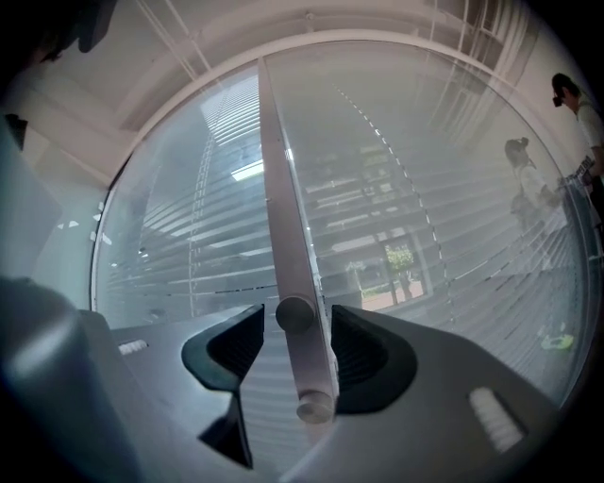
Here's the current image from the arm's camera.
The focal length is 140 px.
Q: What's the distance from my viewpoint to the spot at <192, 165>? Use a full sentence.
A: The spot at <192, 165> has a depth from the camera of 25.6 centimeters.
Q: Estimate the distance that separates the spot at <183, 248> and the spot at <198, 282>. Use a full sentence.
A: The direct distance between the spot at <183, 248> and the spot at <198, 282> works out to 7.1 centimeters.
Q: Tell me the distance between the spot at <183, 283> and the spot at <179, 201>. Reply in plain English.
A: Straight-line distance, the spot at <183, 283> to the spot at <179, 201>: 16.6 centimeters.
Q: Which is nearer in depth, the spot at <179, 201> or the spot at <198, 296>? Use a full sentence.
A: Comparing the spot at <179, 201> and the spot at <198, 296>, the smaller distance from the camera belongs to the spot at <198, 296>.
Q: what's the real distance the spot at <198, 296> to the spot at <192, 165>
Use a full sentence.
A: The distance from the spot at <198, 296> to the spot at <192, 165> is 27.5 centimeters.
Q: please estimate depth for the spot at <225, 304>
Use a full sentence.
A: The distance from the camera to the spot at <225, 304> is 16.1 centimeters.
